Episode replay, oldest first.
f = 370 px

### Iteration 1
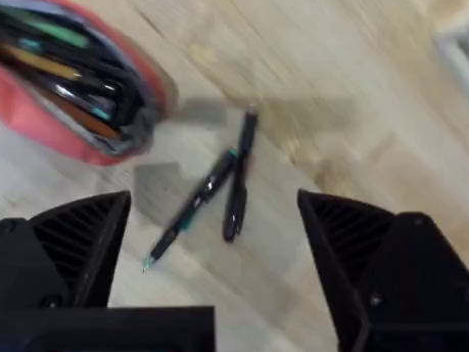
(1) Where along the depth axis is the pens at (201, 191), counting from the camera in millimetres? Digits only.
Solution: 355
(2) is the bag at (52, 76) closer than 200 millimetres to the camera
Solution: no
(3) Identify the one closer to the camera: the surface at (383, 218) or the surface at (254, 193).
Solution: surface at (383, 218)
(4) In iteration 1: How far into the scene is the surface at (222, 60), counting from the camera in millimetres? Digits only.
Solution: 341

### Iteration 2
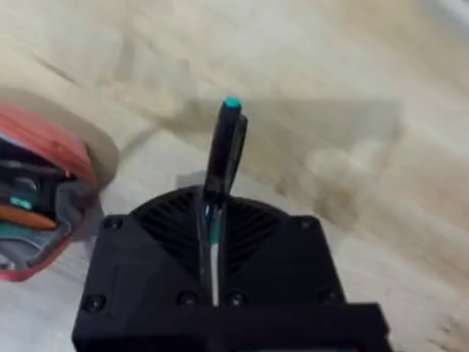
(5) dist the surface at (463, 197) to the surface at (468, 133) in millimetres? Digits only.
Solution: 49
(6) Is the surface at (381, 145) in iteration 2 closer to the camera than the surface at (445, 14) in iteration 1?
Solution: yes
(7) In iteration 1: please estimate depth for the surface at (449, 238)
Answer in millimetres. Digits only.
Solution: 403

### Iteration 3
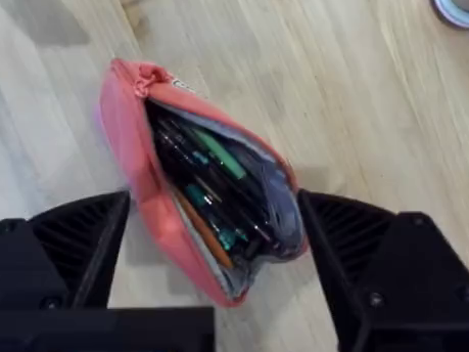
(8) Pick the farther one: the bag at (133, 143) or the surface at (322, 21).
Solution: surface at (322, 21)
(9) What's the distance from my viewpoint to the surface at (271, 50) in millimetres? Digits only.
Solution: 367
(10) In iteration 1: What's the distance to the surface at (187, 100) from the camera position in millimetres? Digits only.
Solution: 343
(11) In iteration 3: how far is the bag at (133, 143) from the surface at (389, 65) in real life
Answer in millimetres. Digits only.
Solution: 268

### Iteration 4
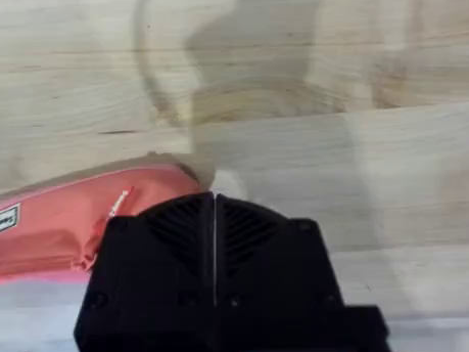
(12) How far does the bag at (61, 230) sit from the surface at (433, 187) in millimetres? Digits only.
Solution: 314
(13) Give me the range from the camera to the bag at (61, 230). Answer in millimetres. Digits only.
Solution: 277
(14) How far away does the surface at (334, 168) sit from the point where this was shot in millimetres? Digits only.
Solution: 331
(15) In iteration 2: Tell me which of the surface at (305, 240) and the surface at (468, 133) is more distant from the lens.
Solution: surface at (468, 133)
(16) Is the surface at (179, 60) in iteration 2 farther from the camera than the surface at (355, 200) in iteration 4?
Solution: no
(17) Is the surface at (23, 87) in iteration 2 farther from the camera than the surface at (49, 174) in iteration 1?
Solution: no
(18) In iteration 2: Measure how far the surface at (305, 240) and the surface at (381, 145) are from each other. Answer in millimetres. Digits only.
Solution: 165
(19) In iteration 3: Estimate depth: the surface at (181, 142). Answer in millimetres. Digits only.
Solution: 327
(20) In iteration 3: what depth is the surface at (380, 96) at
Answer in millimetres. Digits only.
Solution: 382
